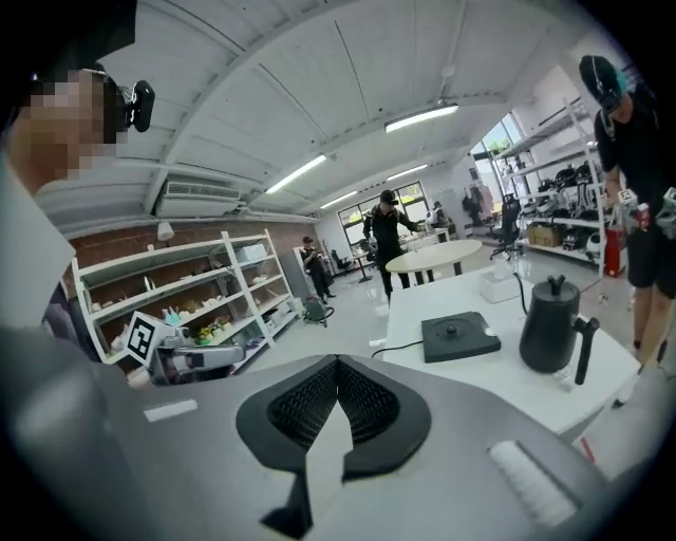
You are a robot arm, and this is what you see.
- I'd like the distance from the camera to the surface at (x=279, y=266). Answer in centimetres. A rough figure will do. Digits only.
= 311
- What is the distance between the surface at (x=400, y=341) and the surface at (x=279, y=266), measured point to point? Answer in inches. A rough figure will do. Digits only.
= 118
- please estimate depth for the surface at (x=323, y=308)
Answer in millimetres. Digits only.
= 2952
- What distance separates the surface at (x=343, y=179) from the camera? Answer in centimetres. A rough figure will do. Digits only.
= 387
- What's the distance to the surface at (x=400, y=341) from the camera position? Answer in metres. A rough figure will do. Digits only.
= 0.47
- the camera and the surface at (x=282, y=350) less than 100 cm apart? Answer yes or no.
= no
